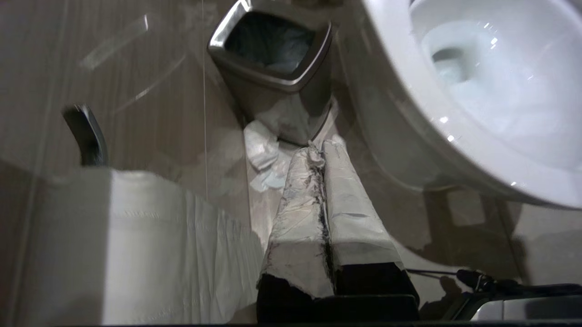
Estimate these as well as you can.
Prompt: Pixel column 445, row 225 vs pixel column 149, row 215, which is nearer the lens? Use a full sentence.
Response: Out of pixel column 445, row 225 and pixel column 149, row 215, closest to the camera is pixel column 149, row 215.

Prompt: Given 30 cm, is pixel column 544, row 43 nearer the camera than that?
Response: No

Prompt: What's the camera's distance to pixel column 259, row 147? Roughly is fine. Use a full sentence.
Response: The camera's distance to pixel column 259, row 147 comes out to 82 cm.

